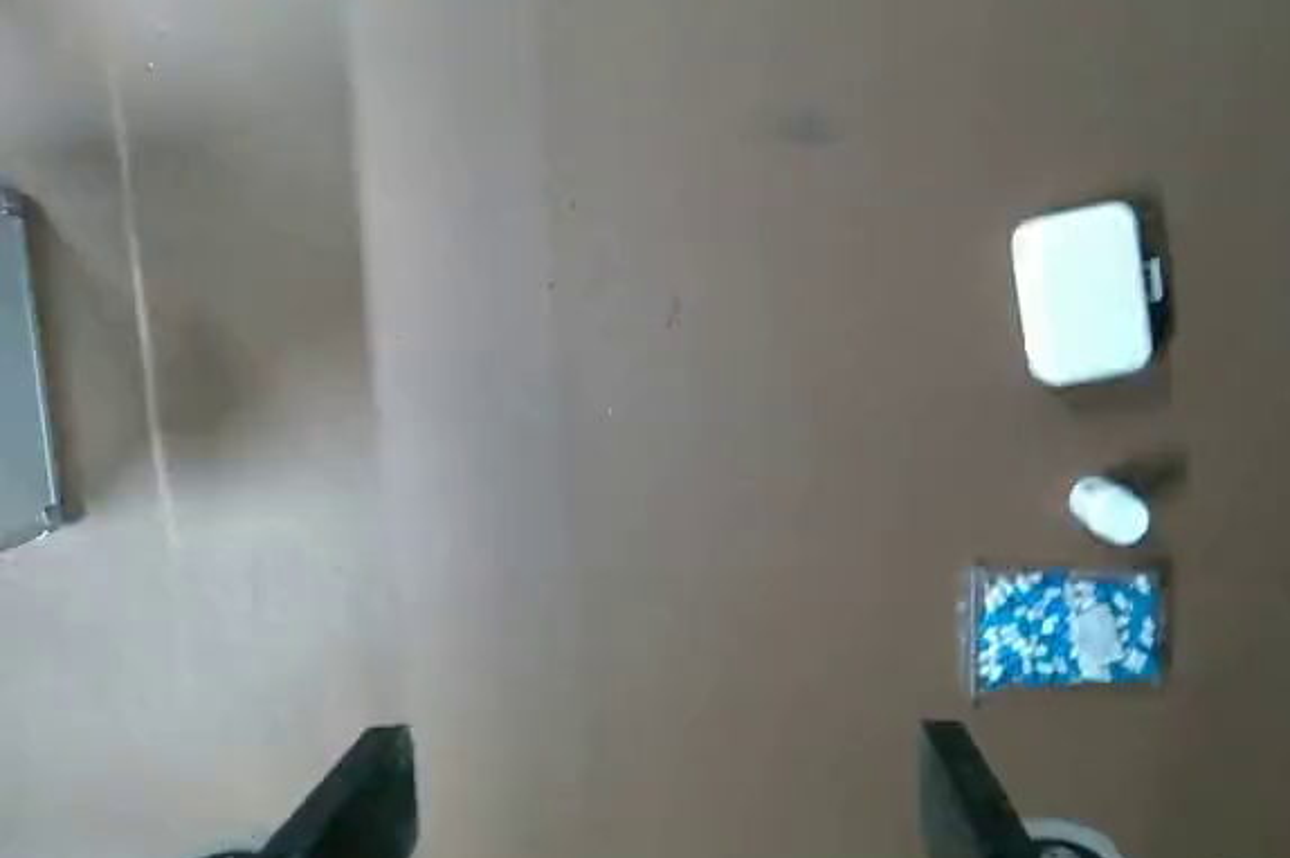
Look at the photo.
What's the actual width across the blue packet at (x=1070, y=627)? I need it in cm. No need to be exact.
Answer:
About 9cm across.
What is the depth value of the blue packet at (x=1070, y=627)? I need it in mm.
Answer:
I'd say 615mm.
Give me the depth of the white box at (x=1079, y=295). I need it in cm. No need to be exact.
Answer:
About 55cm.
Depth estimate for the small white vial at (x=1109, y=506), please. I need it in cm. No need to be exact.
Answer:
Its depth is about 57cm.
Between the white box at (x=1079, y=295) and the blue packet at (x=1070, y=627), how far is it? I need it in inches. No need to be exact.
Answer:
Roughly 9in.
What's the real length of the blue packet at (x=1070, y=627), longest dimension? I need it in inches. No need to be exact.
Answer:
6in end to end.
